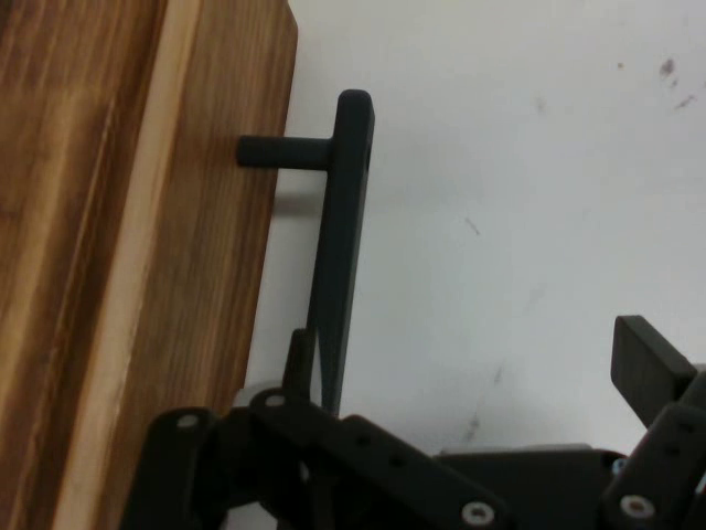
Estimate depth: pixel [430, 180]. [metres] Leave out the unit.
0.325
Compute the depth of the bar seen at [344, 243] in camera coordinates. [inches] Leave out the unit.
9.7
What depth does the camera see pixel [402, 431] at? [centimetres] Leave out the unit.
29.1
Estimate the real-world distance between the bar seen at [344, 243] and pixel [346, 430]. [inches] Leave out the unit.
5.3
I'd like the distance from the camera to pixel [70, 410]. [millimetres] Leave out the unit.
177
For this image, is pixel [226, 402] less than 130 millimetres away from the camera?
No.
